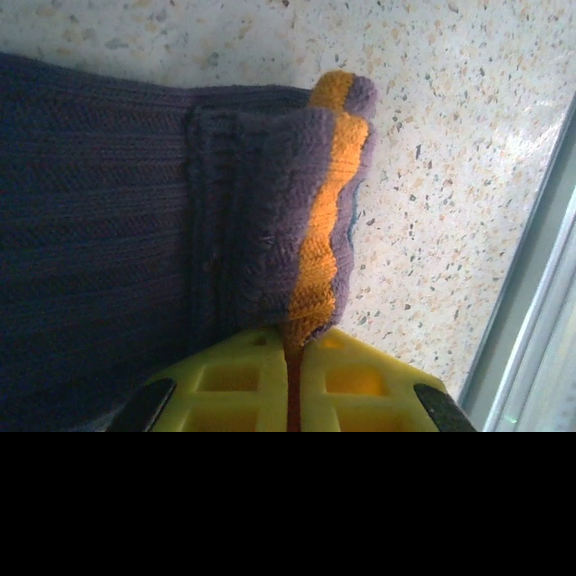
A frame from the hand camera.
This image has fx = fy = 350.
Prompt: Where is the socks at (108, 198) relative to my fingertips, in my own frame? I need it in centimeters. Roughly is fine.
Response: left 4, up 4 and back 0

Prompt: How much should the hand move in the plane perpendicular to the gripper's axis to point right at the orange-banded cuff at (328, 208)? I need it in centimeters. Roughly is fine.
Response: right 1 and up 4

